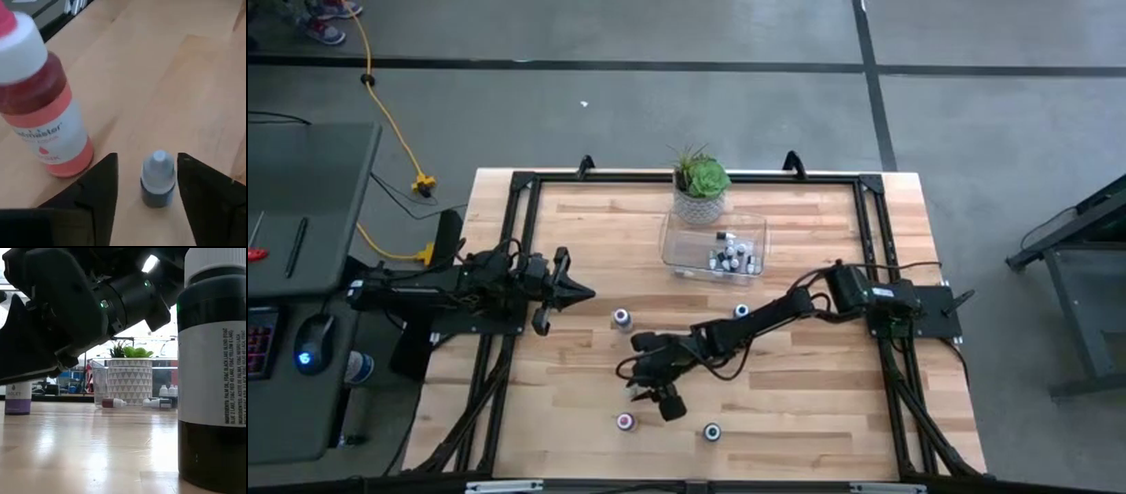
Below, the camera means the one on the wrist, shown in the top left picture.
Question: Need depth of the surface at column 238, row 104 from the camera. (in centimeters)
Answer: ~17.1 centimeters

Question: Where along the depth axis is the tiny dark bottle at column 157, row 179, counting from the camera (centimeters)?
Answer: ~10.2 centimeters

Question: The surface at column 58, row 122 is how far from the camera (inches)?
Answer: ~4.1 inches

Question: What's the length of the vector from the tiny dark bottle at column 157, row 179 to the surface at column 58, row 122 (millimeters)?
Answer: ~53 millimeters

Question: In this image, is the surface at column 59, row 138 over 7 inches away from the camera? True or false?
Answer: false

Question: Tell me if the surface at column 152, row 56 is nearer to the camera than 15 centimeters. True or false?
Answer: false

